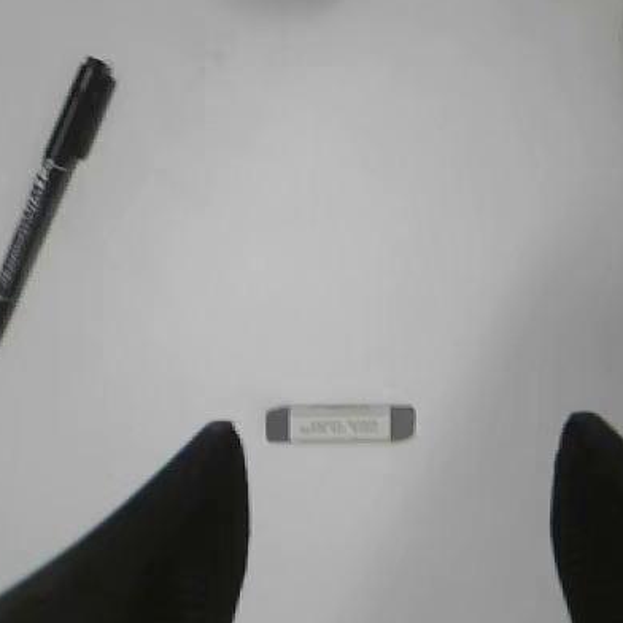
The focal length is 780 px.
Q1. If you slide a sheet of paper down over the printed photo from its top edge, which of the black pen at 92,88 or the eraser at 301,425 gets hidden first?
[A] the eraser [B] the black pen
A1. [B]

Q2. In the camera's view, would moving the gripper a little to the left bring it sideways nearer to the black pen at 92,88?
[A] yes [B] no
A2. [A]

Q3. Project the centers of the eraser at 301,425 and the black pen at 92,88 onto the image's horizontal axis. Which end of the resulting interval, right or left, comes from the black pen at 92,88?
[A] left [B] right
A3. [A]

